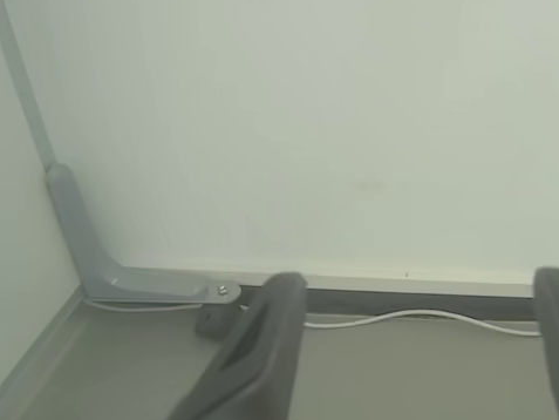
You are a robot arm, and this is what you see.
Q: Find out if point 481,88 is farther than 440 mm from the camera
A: Yes
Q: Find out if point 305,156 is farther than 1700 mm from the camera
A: No
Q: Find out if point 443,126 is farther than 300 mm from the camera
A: Yes
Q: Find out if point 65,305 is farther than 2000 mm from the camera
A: No
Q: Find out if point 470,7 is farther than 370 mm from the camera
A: Yes
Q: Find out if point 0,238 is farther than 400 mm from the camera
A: Yes
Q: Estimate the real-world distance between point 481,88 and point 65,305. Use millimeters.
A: 617 mm
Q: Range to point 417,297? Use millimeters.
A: 835 mm
